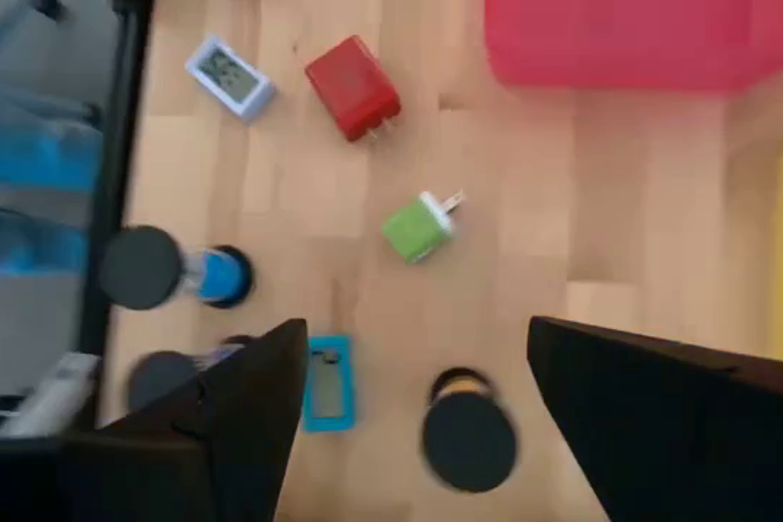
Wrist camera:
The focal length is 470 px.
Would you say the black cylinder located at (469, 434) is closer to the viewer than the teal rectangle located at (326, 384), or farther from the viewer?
closer

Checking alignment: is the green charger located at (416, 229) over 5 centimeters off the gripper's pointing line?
no

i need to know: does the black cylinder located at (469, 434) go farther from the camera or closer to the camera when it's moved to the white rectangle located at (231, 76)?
farther

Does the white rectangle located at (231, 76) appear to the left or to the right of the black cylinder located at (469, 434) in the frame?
left

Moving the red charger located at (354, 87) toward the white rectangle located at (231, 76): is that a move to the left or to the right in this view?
left

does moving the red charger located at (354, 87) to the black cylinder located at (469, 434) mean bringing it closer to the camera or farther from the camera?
closer

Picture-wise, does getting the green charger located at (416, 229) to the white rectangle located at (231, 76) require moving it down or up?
up

